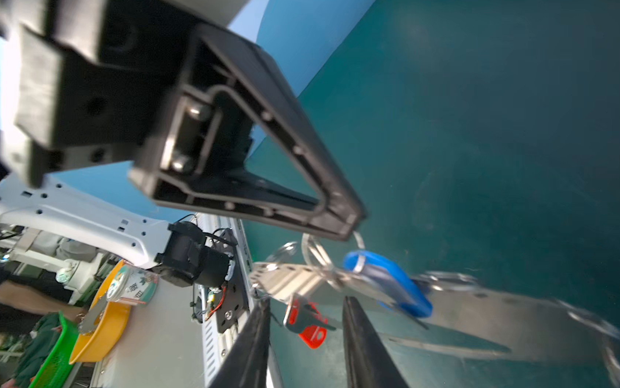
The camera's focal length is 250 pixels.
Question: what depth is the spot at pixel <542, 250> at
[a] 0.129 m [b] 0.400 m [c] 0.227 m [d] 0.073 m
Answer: [c]

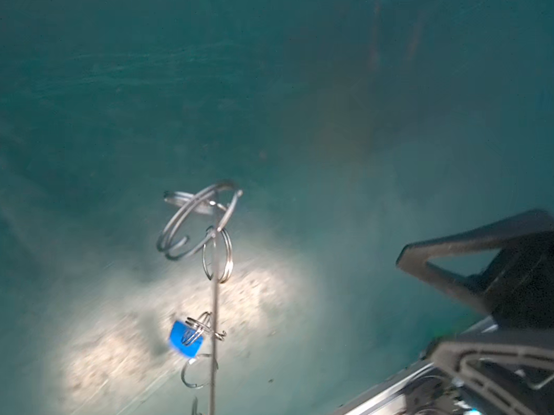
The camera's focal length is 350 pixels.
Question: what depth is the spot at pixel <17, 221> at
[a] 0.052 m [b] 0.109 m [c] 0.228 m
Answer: [c]

